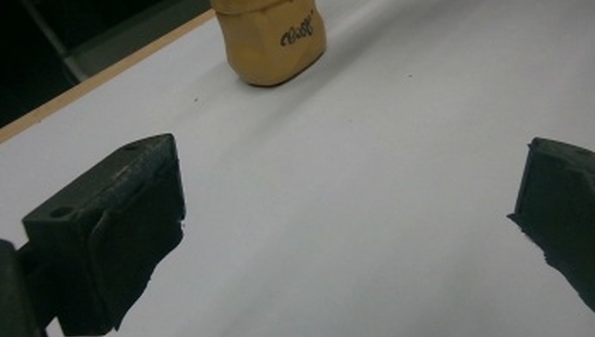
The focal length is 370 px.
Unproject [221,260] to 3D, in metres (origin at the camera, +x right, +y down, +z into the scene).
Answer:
(-0.037, 0.046, 0.187)

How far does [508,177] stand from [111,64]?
1706 millimetres

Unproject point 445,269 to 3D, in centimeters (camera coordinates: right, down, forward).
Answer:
(6.2, 4.2, 15.0)

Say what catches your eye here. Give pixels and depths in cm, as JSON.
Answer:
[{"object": "cup", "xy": [270, 33], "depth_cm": 26.8}]

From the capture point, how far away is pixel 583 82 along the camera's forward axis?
0.671ft

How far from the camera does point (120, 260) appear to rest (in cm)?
7.5

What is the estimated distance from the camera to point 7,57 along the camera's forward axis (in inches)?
52.32

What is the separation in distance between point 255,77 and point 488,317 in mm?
228

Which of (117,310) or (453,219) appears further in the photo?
(453,219)

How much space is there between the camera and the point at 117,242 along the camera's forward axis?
7.4cm

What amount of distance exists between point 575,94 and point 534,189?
164 mm

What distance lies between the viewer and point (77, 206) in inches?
2.69

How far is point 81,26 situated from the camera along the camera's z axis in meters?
1.484

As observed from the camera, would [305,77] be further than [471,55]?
Yes

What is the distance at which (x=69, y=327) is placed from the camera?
0.072 meters

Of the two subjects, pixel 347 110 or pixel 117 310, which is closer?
pixel 117 310

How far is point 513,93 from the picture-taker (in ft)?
0.704

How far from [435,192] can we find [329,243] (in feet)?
0.191
